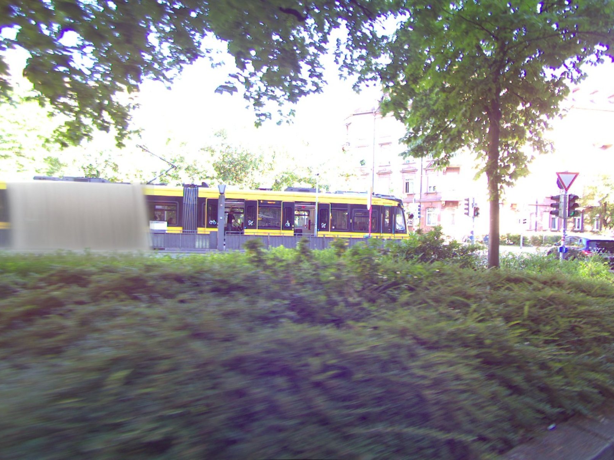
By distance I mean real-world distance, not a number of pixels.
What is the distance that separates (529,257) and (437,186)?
109 ft

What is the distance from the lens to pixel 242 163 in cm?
3677

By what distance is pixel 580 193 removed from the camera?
143 ft

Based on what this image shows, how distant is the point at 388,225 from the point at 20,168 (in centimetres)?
3447

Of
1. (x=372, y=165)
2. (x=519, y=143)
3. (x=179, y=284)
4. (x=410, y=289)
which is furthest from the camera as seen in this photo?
(x=372, y=165)

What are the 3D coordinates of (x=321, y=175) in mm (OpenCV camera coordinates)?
(1413, -5147, 37425)

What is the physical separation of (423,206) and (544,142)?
36.3 meters

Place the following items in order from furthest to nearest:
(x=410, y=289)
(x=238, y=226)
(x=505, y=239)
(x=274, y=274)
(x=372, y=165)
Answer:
(x=372, y=165) > (x=505, y=239) > (x=238, y=226) > (x=410, y=289) > (x=274, y=274)

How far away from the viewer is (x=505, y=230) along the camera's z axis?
133 ft

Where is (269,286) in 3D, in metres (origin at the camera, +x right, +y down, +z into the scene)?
(-0.47, 0.67, 4.67)

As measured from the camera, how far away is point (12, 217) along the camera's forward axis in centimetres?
1684

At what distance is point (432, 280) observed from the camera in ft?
17.1

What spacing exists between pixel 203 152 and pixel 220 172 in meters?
2.54

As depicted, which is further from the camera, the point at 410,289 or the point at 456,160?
the point at 456,160

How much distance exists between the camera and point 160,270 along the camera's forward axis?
4482 mm

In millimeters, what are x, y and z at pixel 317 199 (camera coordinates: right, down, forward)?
(612, -1697, 21623)

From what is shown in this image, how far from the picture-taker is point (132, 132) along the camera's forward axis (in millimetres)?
8760

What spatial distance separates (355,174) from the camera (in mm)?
50529

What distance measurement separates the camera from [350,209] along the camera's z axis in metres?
21.9

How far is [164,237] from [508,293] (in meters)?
16.5

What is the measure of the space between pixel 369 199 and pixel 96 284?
19.3 metres

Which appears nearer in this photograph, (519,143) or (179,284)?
(179,284)

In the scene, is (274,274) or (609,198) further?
(609,198)
